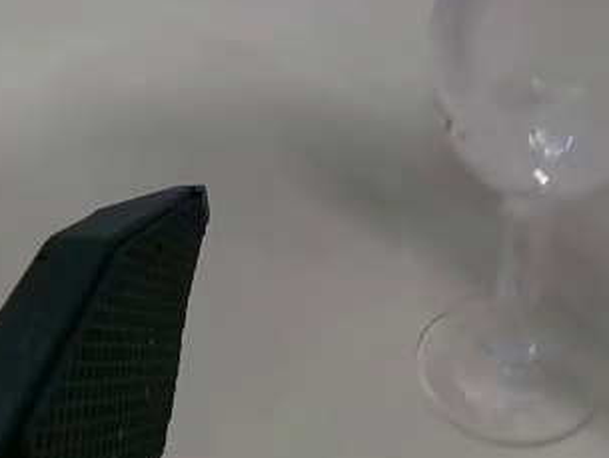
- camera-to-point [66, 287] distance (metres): 0.073
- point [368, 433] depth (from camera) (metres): 0.274
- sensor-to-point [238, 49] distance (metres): 0.511
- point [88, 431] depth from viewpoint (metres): 0.070
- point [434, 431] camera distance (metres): 0.273
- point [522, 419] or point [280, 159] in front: point [522, 419]
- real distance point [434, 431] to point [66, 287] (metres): 0.220
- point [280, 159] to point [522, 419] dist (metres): 0.188
